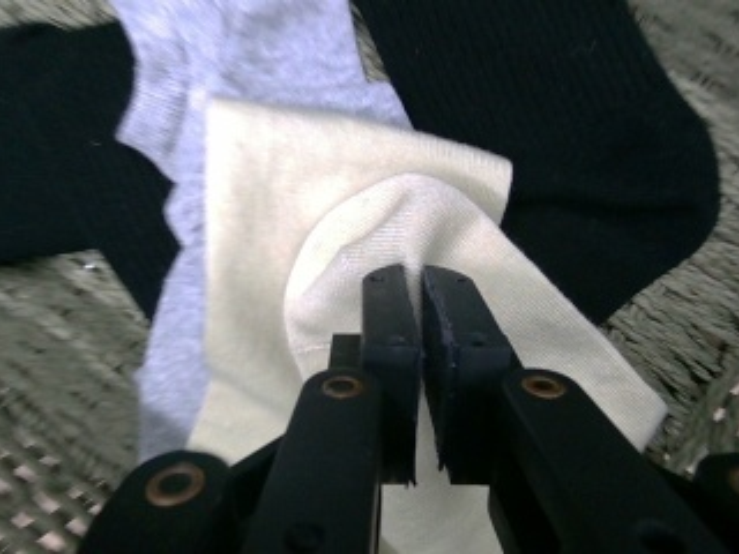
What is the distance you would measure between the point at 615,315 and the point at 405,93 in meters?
0.095

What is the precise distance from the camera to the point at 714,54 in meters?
0.151

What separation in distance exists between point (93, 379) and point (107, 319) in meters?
0.021

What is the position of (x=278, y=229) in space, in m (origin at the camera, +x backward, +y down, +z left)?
(-0.107, -0.010, 0.019)

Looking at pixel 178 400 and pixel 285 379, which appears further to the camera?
pixel 178 400

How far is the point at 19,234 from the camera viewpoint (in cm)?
15.8

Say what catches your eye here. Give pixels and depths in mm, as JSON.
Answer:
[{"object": "cream sock", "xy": [342, 197], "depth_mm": 111}, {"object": "grey sock", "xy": [227, 58], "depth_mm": 144}]

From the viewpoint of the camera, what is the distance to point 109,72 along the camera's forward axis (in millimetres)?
151

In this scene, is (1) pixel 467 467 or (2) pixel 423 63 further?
(2) pixel 423 63

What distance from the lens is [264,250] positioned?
0.349ft

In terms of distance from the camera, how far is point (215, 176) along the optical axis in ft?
0.400

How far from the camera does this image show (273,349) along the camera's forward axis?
0.366 feet

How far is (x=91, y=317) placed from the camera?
0.556 ft

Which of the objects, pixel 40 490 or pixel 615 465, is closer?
pixel 615 465

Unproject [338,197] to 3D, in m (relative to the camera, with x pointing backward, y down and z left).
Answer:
(-0.111, -0.018, 0.007)

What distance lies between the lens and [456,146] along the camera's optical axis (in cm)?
11.2

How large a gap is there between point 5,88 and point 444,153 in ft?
0.462

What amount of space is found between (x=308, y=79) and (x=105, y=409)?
12.9cm
